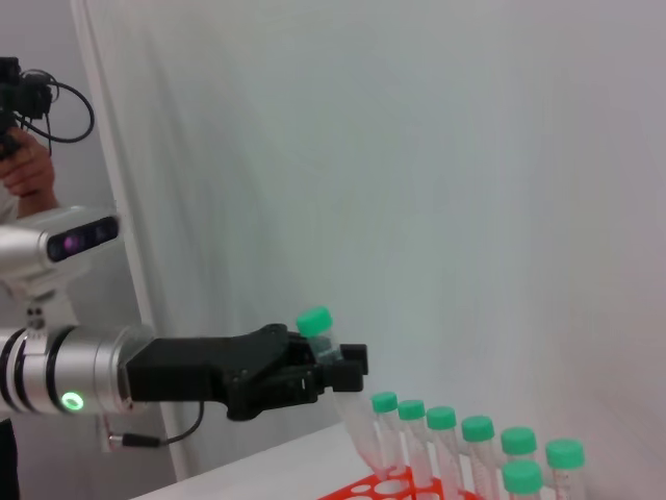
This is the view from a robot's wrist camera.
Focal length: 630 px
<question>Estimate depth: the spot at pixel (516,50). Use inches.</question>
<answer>Approx. 22.4 inches.</answer>
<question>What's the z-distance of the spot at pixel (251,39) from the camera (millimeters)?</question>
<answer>Approx. 982 millimeters.</answer>
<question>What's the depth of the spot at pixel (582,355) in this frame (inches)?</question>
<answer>Approx. 22.0 inches.</answer>
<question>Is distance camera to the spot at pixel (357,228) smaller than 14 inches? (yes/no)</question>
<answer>No.</answer>
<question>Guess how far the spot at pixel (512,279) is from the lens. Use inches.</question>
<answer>Approx. 24.2 inches.</answer>
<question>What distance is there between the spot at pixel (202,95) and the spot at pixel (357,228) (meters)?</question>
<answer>Approx. 0.531 meters.</answer>
